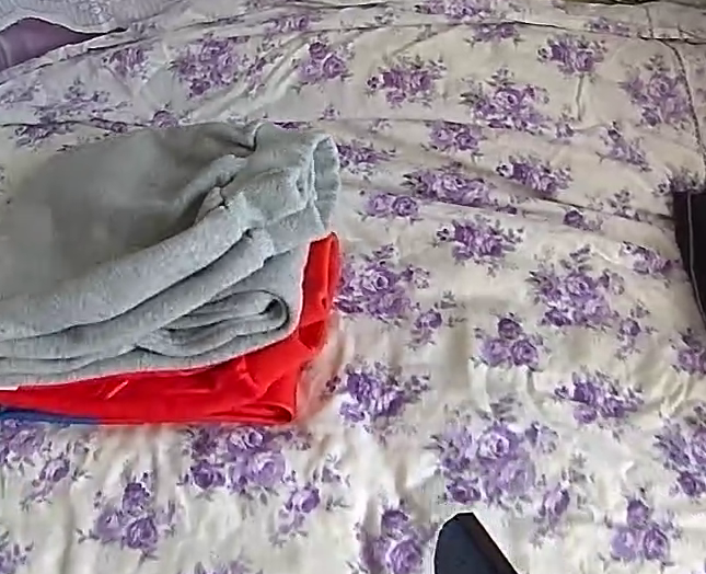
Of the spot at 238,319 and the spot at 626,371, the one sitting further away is the spot at 626,371.
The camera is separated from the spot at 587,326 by 19.0 inches.
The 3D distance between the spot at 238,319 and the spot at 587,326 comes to 10.3 inches.
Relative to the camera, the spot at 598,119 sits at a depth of 21.9 inches.
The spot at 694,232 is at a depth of 21.5 inches.
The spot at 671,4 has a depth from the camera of 23.0 inches.
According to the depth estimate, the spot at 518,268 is 20.0 inches from the camera.
